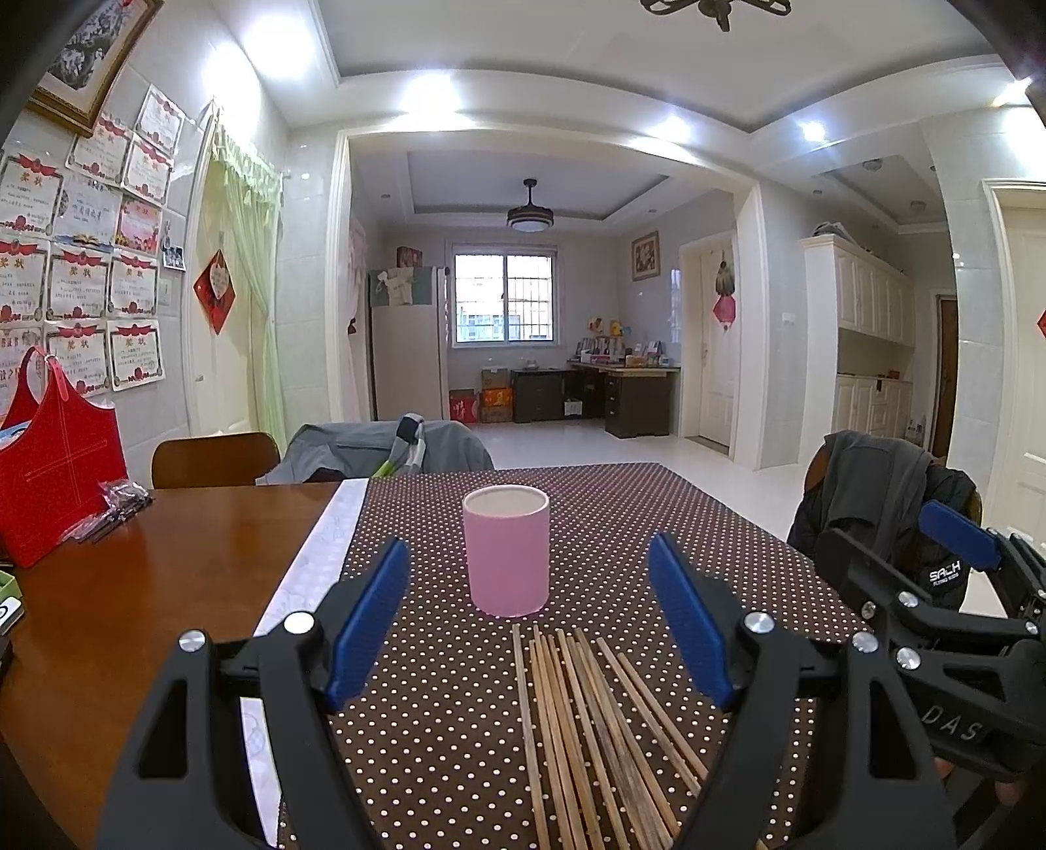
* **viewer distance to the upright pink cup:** 36.0 centimeters.
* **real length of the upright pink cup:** 13.7 centimeters.
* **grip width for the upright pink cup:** 8.1 centimeters.
